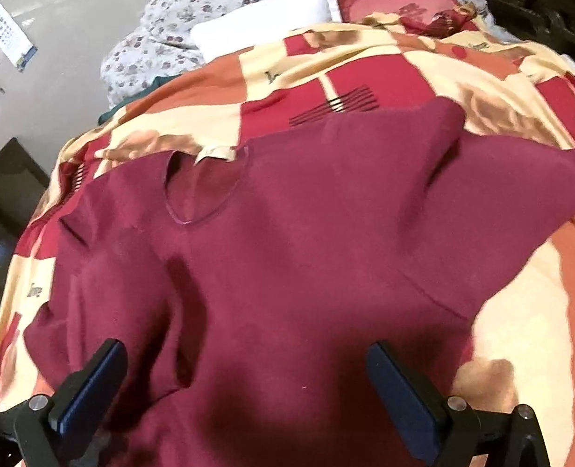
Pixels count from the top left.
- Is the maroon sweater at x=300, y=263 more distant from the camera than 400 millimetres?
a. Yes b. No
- b.
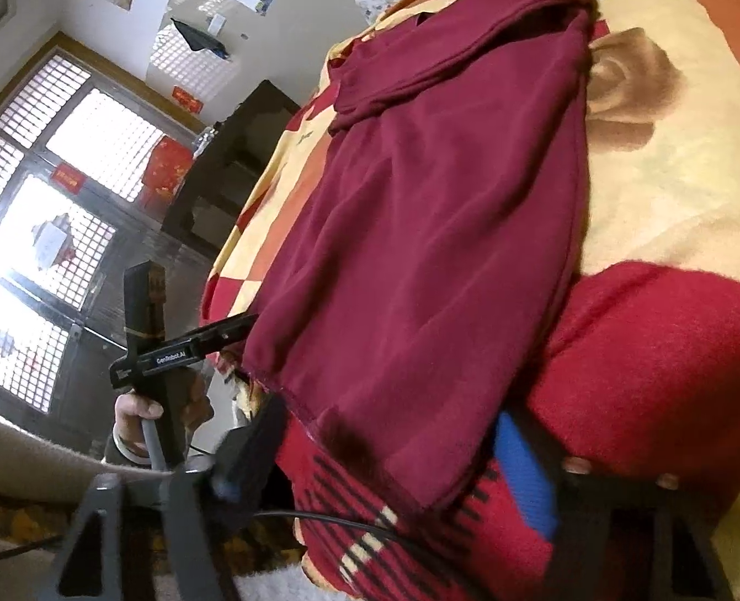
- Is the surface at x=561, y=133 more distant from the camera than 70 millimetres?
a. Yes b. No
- a.
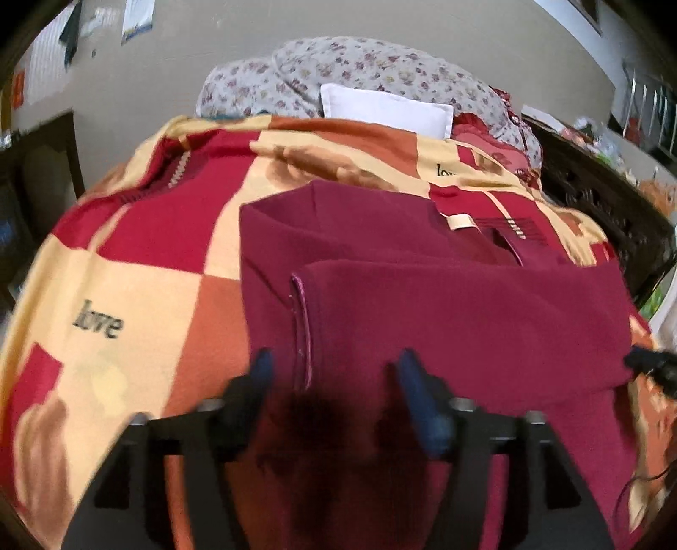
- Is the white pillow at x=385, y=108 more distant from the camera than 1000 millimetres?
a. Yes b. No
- b.
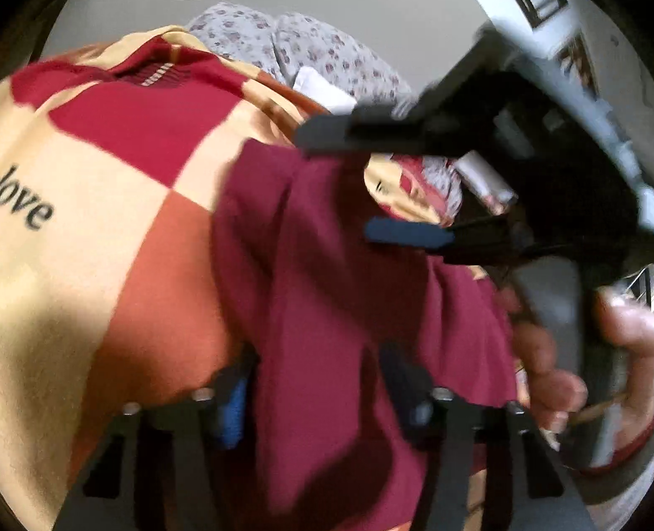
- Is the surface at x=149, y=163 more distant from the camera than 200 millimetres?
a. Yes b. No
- b.
